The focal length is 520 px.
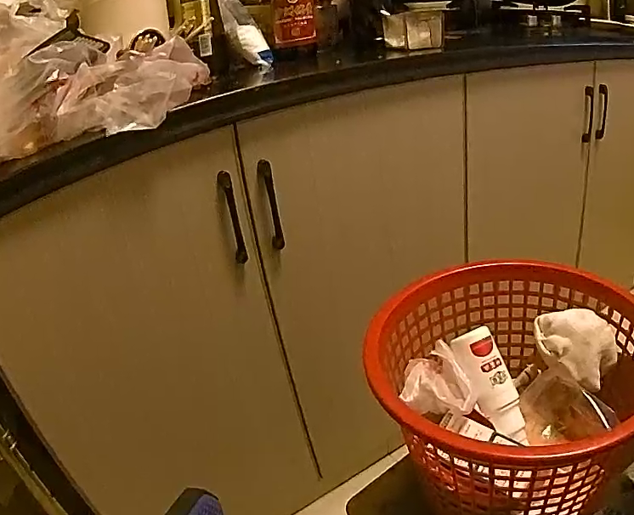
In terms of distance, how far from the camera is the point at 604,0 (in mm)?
1507

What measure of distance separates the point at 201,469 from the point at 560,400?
63.2 cm

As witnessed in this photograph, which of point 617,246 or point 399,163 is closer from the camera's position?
point 399,163

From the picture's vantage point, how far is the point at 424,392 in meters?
0.337

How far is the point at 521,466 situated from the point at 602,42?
3.371 ft

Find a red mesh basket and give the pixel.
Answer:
[509,499]

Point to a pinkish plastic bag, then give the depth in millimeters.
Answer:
(437, 384), 336 millimeters

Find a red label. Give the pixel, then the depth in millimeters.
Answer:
(492,376), 335 millimeters

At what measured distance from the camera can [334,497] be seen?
3.231ft

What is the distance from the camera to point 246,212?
698 millimetres

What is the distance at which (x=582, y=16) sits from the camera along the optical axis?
117.4 centimetres

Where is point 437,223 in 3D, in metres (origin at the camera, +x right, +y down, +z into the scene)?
(0.204, -0.061, 0.883)

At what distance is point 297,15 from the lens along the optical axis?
808 millimetres

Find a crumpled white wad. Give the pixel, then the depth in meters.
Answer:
(577,346), 0.341 meters

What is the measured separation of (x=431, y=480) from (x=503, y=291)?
6.71 inches

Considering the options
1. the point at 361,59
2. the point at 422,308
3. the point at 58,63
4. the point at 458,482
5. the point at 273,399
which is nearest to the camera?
the point at 458,482

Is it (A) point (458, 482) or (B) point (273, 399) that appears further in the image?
(B) point (273, 399)

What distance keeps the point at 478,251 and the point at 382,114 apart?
14.41 inches

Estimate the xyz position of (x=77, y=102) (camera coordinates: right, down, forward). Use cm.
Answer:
(-28.4, -18.4, 54.6)

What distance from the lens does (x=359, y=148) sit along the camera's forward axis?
0.751m

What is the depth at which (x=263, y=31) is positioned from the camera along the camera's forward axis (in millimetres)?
864

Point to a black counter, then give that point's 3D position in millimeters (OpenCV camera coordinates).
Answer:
[365, 74], at (57, -258, 705)
